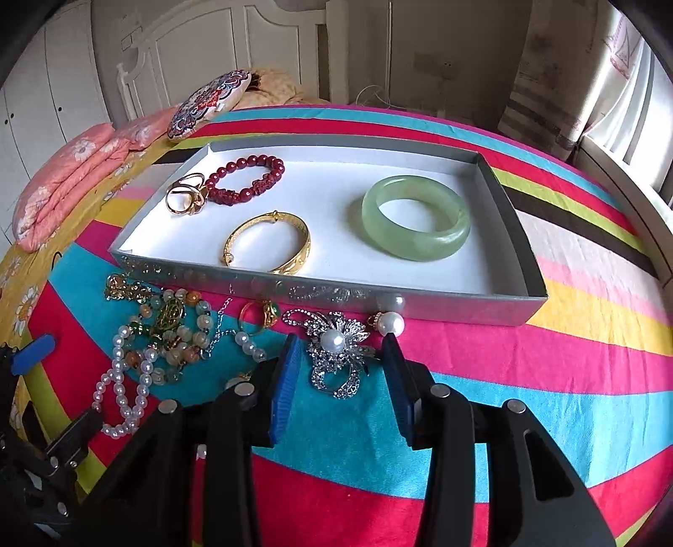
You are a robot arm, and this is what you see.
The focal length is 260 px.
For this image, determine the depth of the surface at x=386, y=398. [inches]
Roughly 4.5 inches.
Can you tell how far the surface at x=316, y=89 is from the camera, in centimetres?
Roughly 89.4 centimetres.
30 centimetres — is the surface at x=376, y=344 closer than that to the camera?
Yes.
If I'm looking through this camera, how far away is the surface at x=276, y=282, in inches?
Roughly 5.1 inches.
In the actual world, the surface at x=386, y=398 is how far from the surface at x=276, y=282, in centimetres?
Roughly 7.9 centimetres.
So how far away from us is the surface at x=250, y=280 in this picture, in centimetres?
Roughly 13.1 centimetres.
